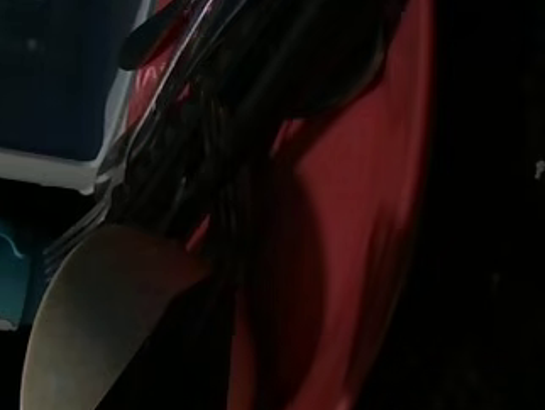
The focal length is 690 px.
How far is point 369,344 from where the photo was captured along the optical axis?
0.117 metres

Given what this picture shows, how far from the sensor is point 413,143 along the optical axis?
0.105 m

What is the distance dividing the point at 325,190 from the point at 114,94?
11.01 inches

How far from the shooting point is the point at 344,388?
4.73 inches

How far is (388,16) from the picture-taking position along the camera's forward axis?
127 millimetres

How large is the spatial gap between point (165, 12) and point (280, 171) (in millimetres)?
108

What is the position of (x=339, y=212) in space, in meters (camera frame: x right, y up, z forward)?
(0.015, -0.002, 0.152)

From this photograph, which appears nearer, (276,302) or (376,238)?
(376,238)

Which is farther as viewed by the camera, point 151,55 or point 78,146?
point 78,146

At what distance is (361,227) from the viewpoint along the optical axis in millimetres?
135

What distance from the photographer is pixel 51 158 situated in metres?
0.405

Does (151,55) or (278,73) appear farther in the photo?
(151,55)

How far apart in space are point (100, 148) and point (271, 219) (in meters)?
0.262

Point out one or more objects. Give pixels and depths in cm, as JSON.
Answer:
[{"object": "red plate", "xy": [342, 300], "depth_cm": 13.4}]

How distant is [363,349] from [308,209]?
0.053 meters

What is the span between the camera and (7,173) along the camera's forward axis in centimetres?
40.7

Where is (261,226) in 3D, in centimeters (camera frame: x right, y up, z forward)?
(-0.3, -0.5, 17.9)

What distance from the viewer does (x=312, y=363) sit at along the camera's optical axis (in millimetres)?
142
